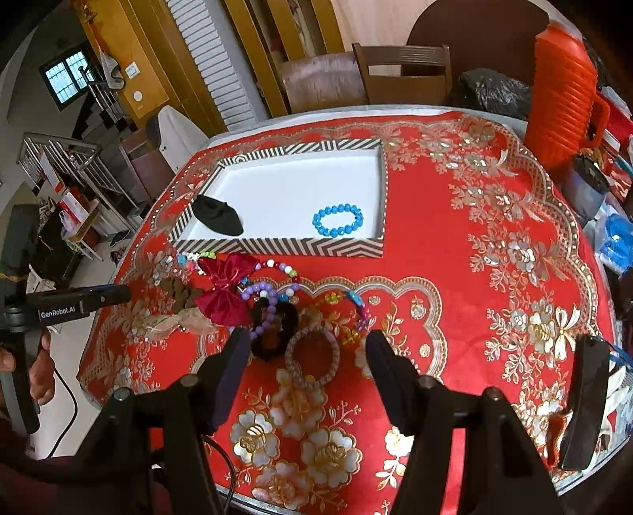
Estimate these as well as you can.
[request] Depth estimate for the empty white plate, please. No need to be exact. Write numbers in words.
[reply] not in view
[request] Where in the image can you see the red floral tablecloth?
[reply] (454,253)
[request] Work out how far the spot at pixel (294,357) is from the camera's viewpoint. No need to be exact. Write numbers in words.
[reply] two hundred thirty-seven millimetres
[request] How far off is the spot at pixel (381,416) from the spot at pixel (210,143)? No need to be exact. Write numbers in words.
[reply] eight hundred fourteen millimetres
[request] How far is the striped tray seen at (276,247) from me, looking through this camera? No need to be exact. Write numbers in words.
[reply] two hundred ninety-eight millimetres
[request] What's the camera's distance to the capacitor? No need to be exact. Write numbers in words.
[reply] no capacitor visible
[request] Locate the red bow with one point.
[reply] (225,293)
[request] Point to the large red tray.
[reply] not visible
